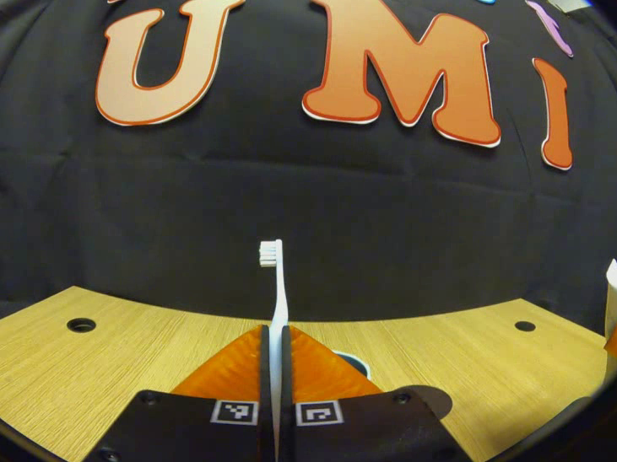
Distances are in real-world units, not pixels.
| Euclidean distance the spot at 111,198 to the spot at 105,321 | 26.8 centimeters |
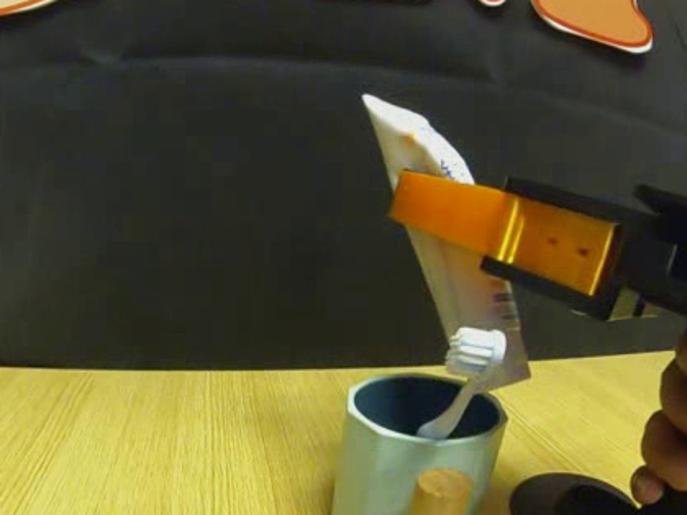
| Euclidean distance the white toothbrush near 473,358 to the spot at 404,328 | 34.5 centimeters |
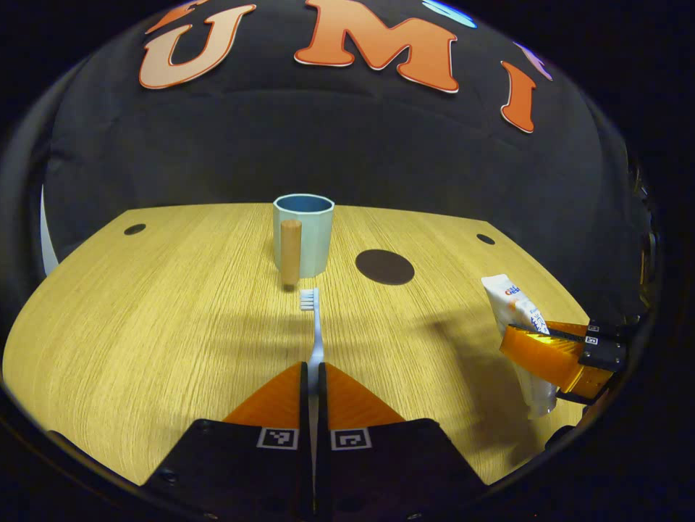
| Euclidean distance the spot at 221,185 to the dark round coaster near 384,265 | 43.1 centimeters |
